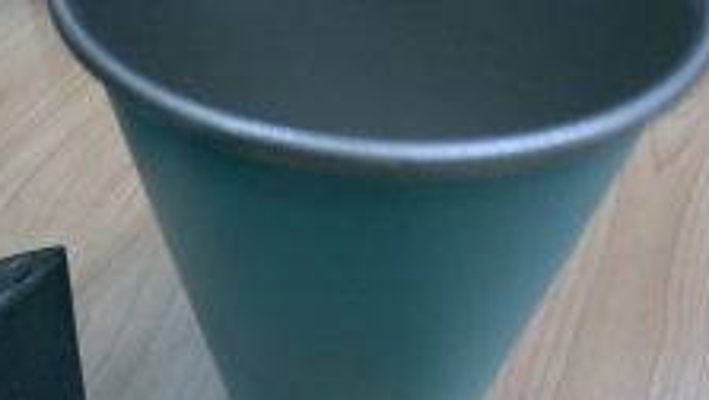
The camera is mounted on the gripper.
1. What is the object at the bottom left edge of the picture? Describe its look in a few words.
a dark, blocky object
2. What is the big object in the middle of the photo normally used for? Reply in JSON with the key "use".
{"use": "holding drinks"}
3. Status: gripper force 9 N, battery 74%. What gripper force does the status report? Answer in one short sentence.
The gripper force is 9 N.
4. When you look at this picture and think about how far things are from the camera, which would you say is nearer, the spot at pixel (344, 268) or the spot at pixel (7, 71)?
The spot at pixel (344, 268).
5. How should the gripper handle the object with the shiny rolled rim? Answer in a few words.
Grip gently and keep it upright.
